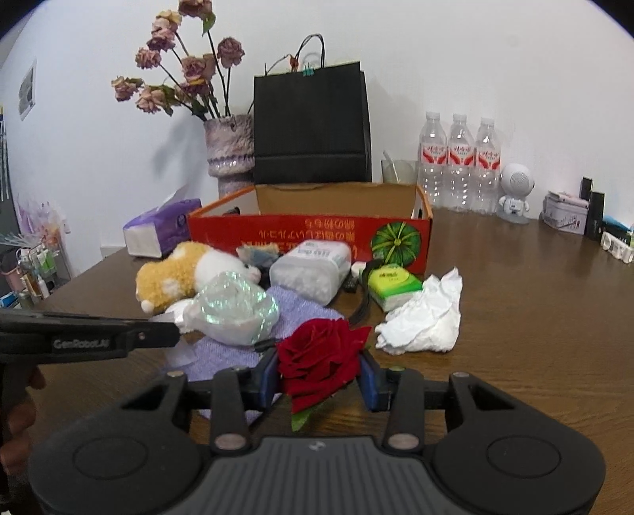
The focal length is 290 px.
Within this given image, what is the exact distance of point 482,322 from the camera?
25.5cm

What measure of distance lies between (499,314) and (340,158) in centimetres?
45.6

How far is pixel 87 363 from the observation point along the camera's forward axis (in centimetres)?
22.7

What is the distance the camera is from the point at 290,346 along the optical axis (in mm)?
134

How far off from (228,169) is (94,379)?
0.579 metres

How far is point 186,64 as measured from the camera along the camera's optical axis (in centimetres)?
45.1

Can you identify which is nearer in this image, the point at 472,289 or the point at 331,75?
the point at 472,289

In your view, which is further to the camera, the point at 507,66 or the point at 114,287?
the point at 507,66

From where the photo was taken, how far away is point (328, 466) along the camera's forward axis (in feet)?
0.160

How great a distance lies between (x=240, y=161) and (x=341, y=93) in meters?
0.292

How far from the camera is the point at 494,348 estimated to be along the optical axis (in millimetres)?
221

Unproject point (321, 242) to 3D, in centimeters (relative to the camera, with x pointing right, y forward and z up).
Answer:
(0.5, 34.6, 5.1)

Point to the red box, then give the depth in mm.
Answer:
[308,233], 364 mm

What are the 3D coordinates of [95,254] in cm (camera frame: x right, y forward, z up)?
(-116.6, 121.7, 16.5)

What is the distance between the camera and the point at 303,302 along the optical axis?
0.908 feet

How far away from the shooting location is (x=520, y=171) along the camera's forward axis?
19.76 inches

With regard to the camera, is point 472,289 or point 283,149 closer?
point 472,289

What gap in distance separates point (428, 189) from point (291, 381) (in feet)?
2.036
